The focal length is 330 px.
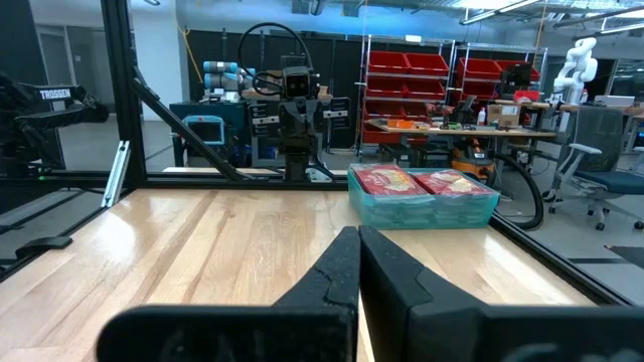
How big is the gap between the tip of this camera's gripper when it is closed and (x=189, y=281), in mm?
359

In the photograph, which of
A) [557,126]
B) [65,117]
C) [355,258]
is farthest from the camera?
[557,126]

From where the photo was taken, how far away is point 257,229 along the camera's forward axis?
1.809 feet

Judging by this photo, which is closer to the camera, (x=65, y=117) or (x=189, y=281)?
(x=189, y=281)

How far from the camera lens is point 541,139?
3.30 metres

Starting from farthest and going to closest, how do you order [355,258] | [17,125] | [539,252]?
[17,125], [539,252], [355,258]

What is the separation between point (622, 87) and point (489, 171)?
3402 millimetres

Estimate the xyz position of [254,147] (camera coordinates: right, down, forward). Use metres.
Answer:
(-0.601, -0.308, 2.811)

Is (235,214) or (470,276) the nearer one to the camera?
(470,276)

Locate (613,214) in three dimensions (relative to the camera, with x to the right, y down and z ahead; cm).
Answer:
(271.2, 29.7, 301.1)

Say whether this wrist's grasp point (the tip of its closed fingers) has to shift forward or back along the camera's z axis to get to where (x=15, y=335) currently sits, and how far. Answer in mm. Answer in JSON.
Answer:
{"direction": "forward", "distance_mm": 200}

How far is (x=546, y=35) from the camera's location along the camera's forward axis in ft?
15.11

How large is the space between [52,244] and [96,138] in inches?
185.66

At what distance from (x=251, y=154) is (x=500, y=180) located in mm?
2520

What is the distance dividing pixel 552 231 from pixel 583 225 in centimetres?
38.2

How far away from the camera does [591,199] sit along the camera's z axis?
2.89 m

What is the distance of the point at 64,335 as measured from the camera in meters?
0.31

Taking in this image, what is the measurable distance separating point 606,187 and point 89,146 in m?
5.38

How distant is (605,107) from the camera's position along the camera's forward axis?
2.92 m

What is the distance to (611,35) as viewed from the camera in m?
4.58

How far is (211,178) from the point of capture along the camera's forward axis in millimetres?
753

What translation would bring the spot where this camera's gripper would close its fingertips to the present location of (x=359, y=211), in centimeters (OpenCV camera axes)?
(5.7, 3.5, 49.6)

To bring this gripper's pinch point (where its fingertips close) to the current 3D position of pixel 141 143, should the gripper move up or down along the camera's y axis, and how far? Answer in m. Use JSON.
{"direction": "up", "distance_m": 0.105}

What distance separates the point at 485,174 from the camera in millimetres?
3054

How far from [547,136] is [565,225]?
3.402 feet

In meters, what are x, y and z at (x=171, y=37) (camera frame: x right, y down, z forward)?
(-2.100, -2.007, 4.454)

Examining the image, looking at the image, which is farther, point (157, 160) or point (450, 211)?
point (157, 160)
